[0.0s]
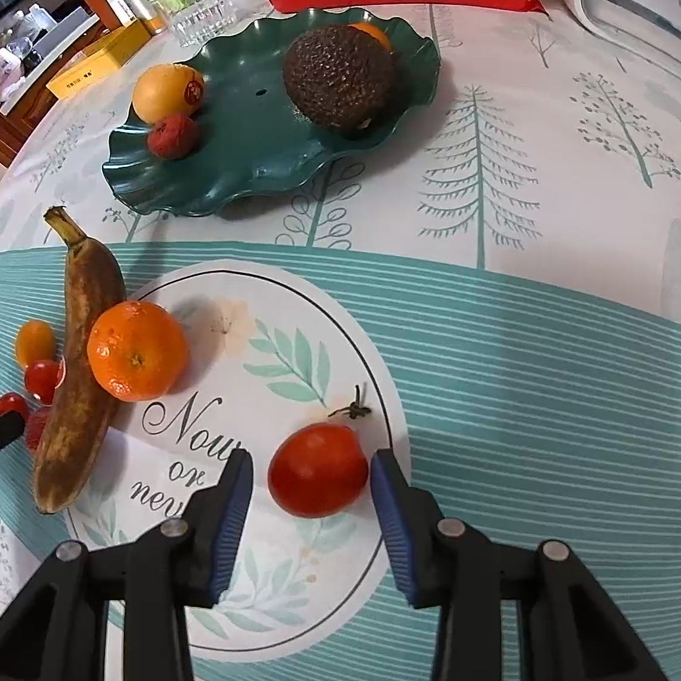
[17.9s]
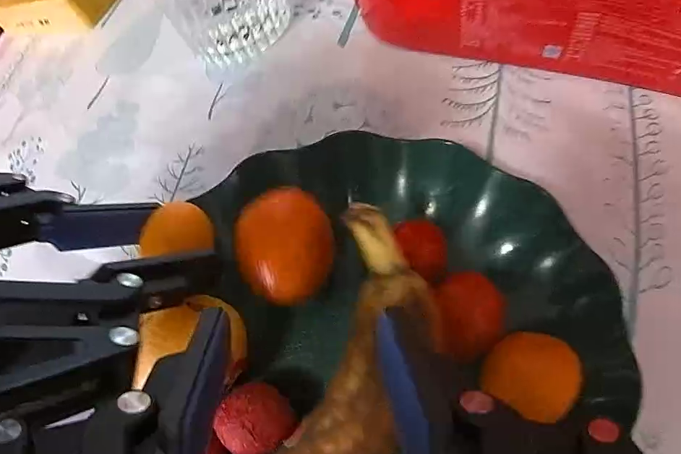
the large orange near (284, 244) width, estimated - 4 centimeters
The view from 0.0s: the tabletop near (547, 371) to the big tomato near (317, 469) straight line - 10 centimeters
